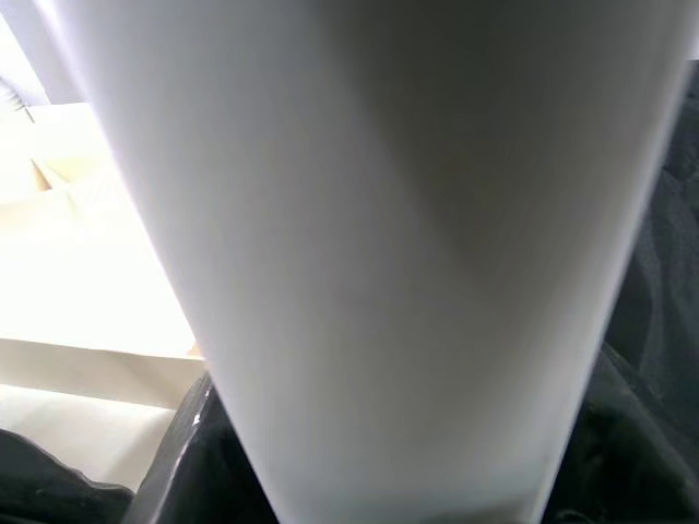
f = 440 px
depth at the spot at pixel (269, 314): 0.06 m.
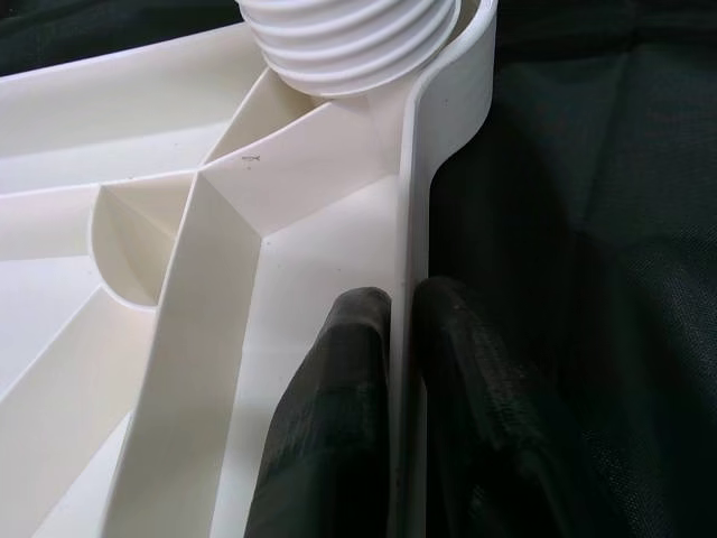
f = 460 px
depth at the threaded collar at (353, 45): 0.10 m.
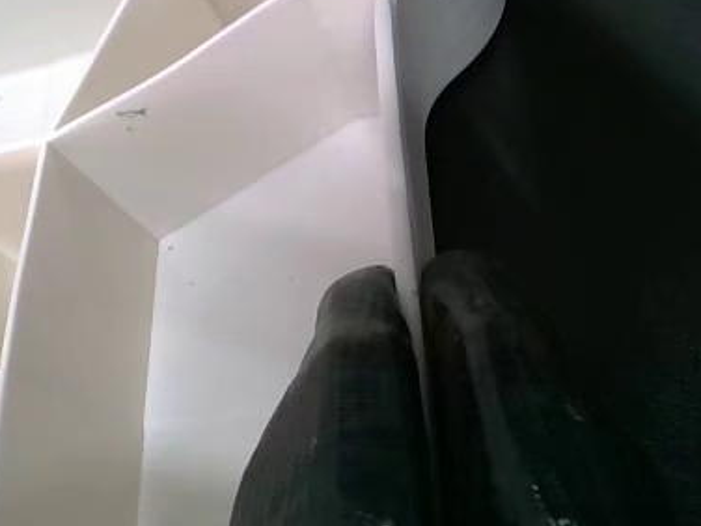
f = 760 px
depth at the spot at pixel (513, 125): 0.13 m.
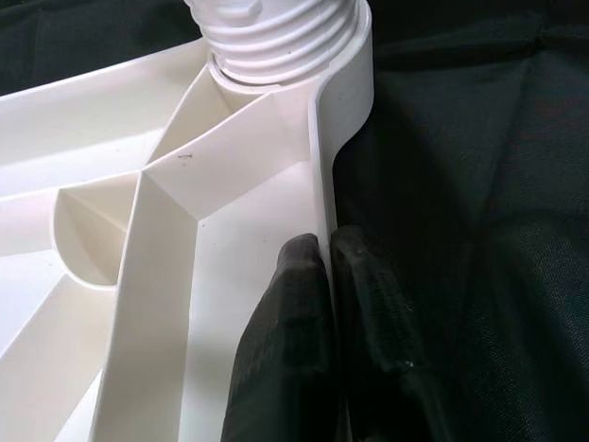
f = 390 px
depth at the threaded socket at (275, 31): 0.12 m.
